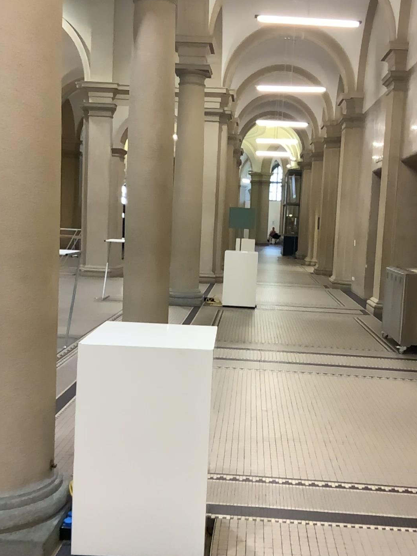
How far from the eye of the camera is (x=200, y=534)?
2913mm

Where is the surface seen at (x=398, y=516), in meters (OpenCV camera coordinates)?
(1.03, 1.30, 3.42)

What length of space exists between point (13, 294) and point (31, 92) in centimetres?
91

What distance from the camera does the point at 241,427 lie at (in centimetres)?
474

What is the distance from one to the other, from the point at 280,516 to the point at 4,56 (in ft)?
8.65

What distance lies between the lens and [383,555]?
3022 mm

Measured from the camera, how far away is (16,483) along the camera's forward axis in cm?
304

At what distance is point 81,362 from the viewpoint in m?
2.84

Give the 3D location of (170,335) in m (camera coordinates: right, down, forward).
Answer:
(-0.17, 0.26, 2.91)

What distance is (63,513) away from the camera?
122 inches

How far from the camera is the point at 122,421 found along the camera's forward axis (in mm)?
2838

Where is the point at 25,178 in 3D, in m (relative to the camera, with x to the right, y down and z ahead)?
(-0.82, -0.45, 2.86)

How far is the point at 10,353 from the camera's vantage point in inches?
114

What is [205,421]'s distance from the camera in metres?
2.83
